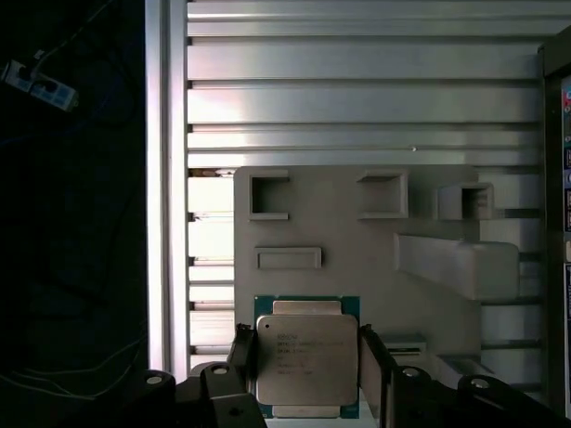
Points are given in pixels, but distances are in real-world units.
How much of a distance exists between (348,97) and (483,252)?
197 millimetres

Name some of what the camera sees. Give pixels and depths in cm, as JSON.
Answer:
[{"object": "little rectangular pockets", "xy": [290, 258], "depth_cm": 30.9}, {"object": "ribbed aluminium table", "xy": [362, 91], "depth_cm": 33.1}]

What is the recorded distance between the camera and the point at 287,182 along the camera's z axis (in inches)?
12.76

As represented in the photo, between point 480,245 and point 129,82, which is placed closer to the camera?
point 480,245

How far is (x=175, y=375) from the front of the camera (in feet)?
1.06

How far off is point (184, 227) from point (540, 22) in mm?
371

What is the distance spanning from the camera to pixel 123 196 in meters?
1.15

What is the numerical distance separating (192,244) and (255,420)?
25.8 centimetres

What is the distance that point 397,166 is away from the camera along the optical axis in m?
0.33

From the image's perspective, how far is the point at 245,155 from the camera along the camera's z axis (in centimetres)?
33.0

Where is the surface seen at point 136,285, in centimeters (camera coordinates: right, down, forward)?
(-46.6, 22.4, 114.9)

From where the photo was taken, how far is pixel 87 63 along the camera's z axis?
1.16 meters

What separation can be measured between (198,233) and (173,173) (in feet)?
0.19

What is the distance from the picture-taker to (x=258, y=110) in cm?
33.1

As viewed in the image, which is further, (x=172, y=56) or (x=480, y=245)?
(x=172, y=56)

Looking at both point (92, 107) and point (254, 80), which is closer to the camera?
point (254, 80)

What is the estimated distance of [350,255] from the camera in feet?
1.06

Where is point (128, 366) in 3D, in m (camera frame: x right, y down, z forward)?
(-0.496, 0.481, 1.149)
